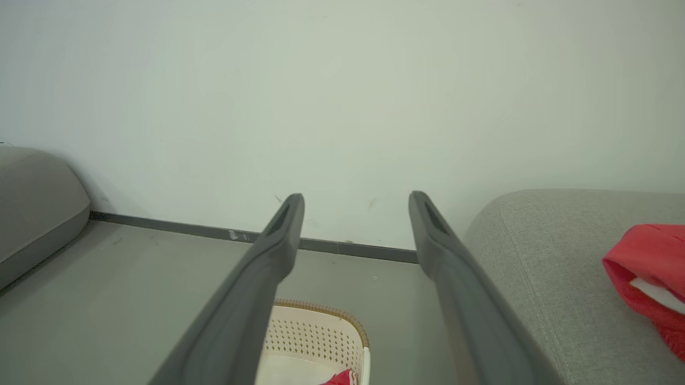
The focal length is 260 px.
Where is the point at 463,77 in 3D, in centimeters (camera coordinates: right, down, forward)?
(20.8, -19.3, 44.9)

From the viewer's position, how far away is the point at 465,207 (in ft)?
1.905

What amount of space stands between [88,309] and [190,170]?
0.437 metres

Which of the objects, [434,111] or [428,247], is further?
[434,111]

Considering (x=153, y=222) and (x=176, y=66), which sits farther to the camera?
(x=153, y=222)

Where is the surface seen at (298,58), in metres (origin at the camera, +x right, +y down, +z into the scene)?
(-0.084, -0.252, 0.503)

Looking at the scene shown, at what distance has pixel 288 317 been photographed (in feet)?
1.582

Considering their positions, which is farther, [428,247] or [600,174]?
[600,174]

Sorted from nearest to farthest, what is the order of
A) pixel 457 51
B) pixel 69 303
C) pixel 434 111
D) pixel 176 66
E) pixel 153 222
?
pixel 457 51
pixel 434 111
pixel 176 66
pixel 69 303
pixel 153 222

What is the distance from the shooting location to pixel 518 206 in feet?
1.216

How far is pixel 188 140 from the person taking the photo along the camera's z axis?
0.678 metres

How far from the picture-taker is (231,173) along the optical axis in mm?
701

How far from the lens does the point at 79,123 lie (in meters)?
0.747

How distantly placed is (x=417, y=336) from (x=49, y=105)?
119.4cm

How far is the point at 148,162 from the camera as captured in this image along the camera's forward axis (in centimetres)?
76.0

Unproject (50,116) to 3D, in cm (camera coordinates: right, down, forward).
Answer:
(-90.5, -22.9, 76.5)

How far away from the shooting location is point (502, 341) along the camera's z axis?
5.4 centimetres

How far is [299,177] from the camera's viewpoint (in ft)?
2.137

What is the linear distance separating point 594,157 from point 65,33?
1187mm

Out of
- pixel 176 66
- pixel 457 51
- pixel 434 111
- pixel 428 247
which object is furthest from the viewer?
pixel 176 66

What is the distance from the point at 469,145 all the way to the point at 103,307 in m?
0.954

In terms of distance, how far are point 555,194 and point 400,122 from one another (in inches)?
10.94

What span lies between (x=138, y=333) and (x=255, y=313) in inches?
29.43
